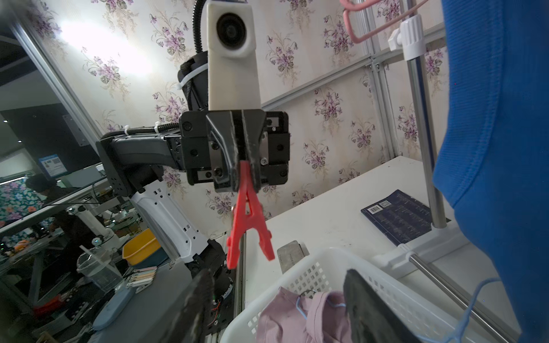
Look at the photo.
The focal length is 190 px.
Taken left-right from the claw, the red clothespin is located 15 millimeters to the left.
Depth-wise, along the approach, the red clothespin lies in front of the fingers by 39 millimeters.
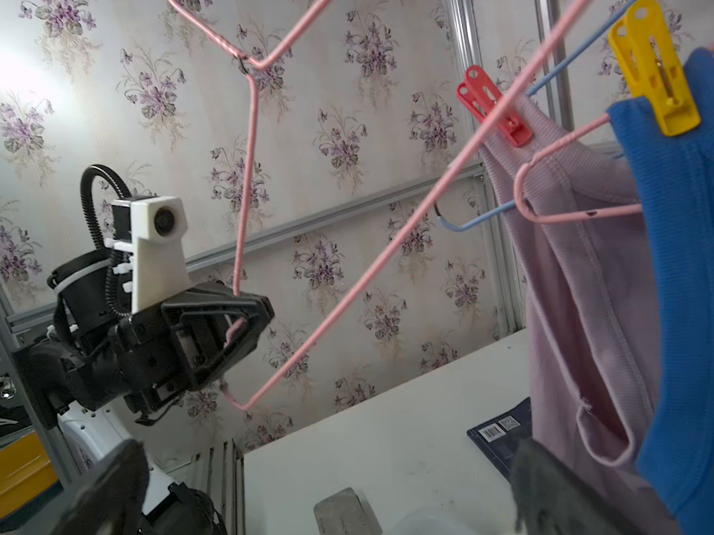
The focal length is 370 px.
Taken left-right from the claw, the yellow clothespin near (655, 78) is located 142 millimeters to the right.
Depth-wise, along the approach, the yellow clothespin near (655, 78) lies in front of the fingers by 113 millimeters.
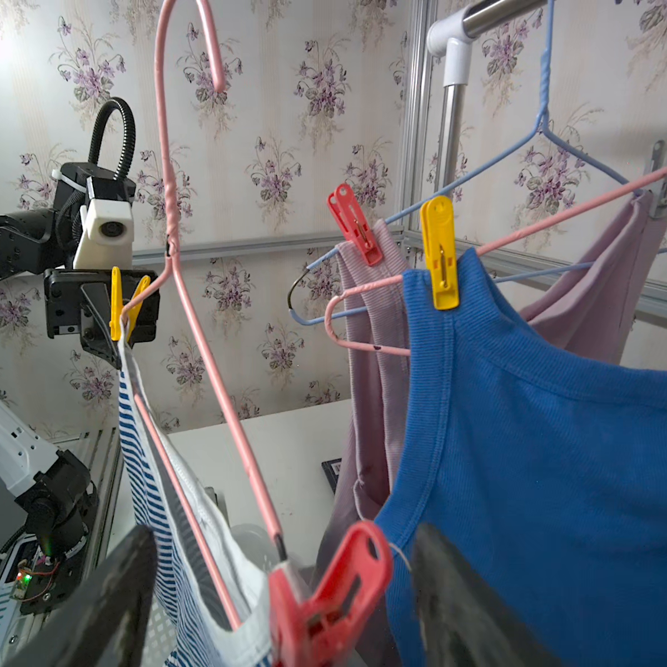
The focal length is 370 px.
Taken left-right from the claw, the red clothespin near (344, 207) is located 44 millimeters to the right.
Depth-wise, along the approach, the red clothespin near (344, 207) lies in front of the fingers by 211 millimeters.
